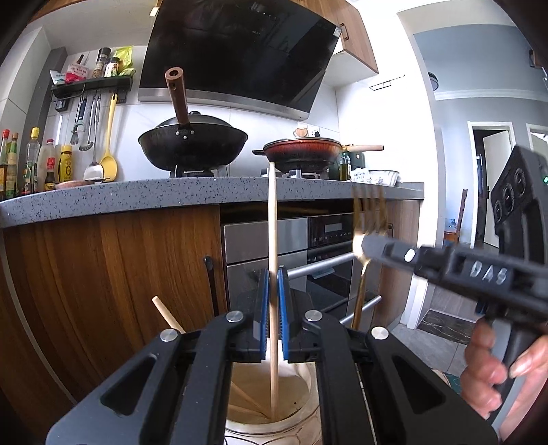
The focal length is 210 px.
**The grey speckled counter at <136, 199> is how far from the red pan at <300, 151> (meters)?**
0.591 m.

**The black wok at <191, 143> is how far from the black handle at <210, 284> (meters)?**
0.356 m.

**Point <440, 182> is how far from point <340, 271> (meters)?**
0.802 m.

